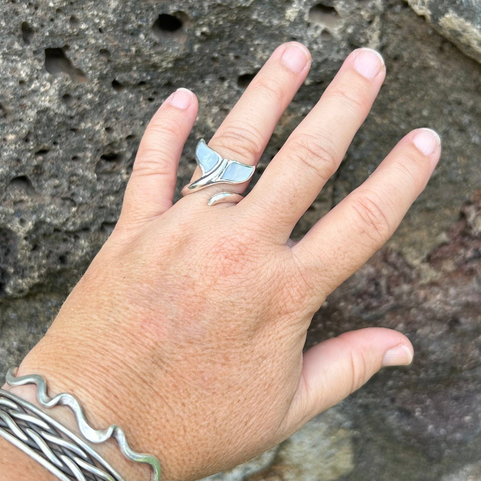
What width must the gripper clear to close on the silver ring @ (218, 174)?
about 1.9 centimeters
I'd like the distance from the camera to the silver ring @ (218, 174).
about 25.9 centimeters
